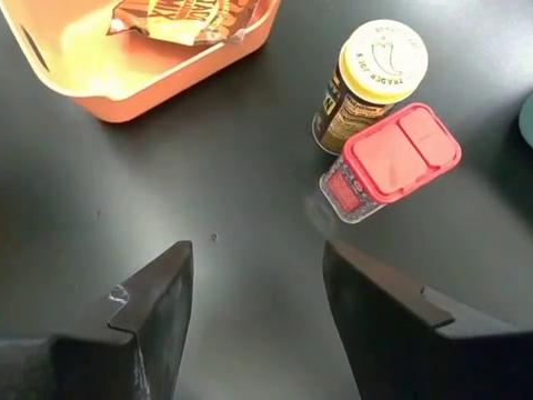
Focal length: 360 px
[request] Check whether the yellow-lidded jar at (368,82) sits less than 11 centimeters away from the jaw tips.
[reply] no
